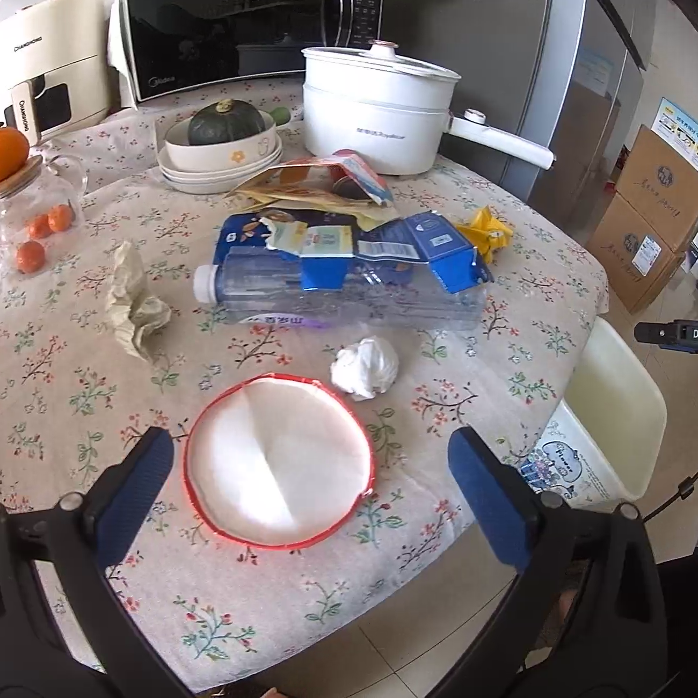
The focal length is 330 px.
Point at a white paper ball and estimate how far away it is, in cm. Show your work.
Location: (365, 368)
Opposite edges: (334, 384), (397, 354)
Span in pixels = sqrt((397 - 334)^2 + (384 - 354)^2) = 70 px
True span ≈ 4.9 cm
Distance from the camera = focal length * true span / span in pixels = 330 * 4.9 / 70 = 23.1 cm
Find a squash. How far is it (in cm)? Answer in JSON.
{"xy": [225, 123], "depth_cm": 32.3}
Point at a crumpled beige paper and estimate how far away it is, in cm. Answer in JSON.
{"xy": [133, 300], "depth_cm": 23.6}
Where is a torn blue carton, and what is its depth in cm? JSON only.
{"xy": [367, 249], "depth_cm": 24.1}
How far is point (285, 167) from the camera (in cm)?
28.3
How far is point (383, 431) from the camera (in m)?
0.220
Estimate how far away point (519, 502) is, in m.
0.063
